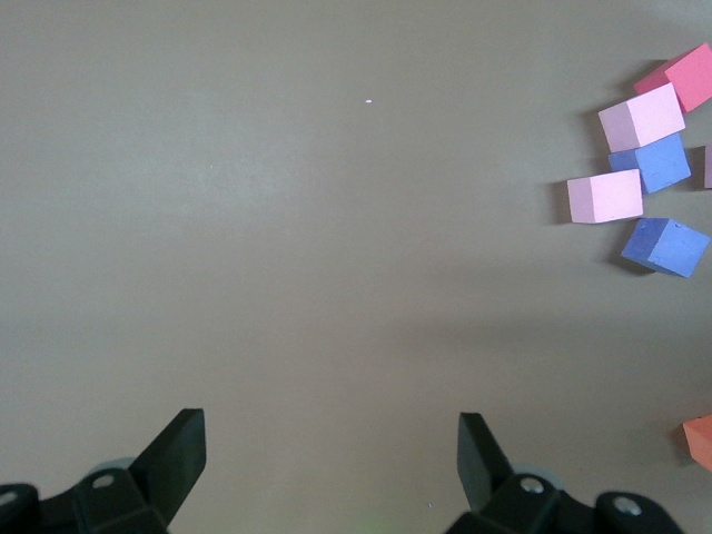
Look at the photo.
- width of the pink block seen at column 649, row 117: 6 cm
